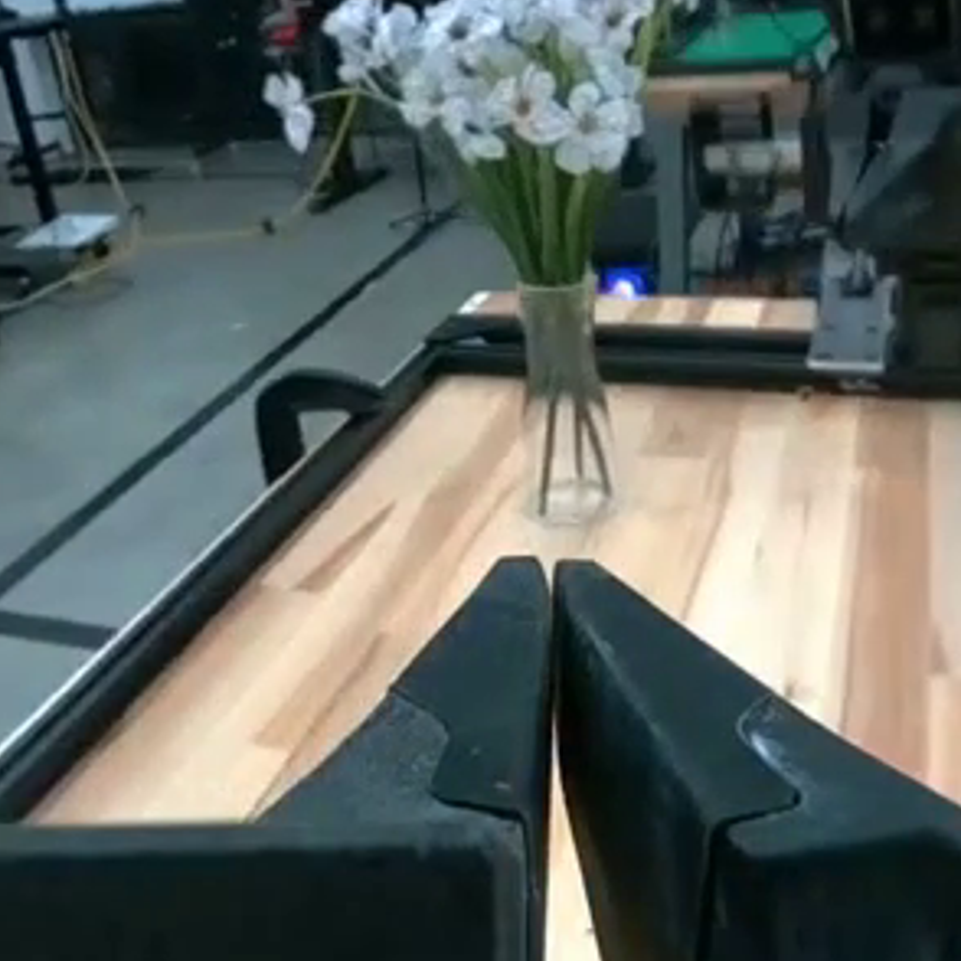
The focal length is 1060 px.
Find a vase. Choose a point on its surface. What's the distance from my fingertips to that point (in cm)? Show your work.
Where the fingertips would meet: at (546, 614), depth ≈ 11.0 cm
Vase: at (563, 390), depth ≈ 61.6 cm
Forward = object depth − fingertip depth = 61.6 − 11.0 = 50.6 cm
Right of the fingertips ≈ 5.7 cm
Down from the fingertips ≈ -4.1 cm
Straight-line distance = √(forward² + right² + down²) = √(50.6² + 5.7² + (-4.1)²) = 51.1 cm
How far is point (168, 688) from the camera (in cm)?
52.9
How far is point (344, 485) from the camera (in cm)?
70.4
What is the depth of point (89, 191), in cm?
535.6
